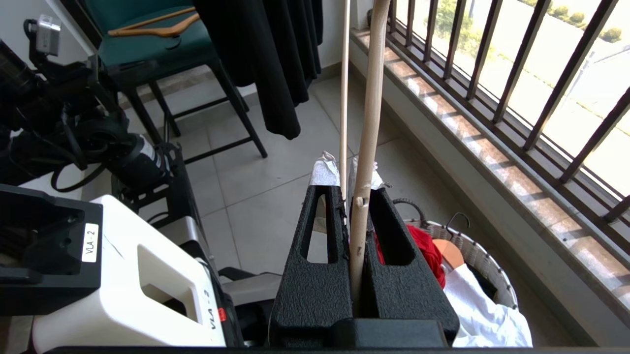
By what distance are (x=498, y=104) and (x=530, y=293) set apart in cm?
58.9

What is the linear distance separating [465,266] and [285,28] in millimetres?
654

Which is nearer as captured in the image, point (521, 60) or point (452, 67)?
point (521, 60)

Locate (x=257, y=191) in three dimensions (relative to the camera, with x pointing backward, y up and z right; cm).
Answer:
(-139.3, -6.7, -26.2)

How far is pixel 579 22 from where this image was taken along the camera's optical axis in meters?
0.671

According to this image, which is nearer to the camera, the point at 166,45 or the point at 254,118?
the point at 166,45

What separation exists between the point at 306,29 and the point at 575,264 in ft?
2.804

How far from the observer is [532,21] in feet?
2.422

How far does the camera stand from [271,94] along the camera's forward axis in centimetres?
69.2

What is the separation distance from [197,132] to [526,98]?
4.827ft

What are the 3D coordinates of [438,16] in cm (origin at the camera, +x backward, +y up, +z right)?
(-110.1, 55.3, 41.7)

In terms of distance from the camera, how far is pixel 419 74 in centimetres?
124.9

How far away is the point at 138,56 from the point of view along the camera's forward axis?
101.4cm

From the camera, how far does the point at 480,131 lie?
3.382 ft

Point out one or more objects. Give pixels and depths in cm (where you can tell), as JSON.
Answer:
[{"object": "green-seated chair", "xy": [158, 49], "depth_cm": 100.8}, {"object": "wooden hanger", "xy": [168, 31]}, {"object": "dark-legged chair", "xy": [206, 94], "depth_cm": 161.6}]

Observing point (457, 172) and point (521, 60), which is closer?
point (521, 60)

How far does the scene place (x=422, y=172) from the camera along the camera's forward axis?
1.314m

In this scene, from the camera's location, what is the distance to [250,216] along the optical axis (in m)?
1.321
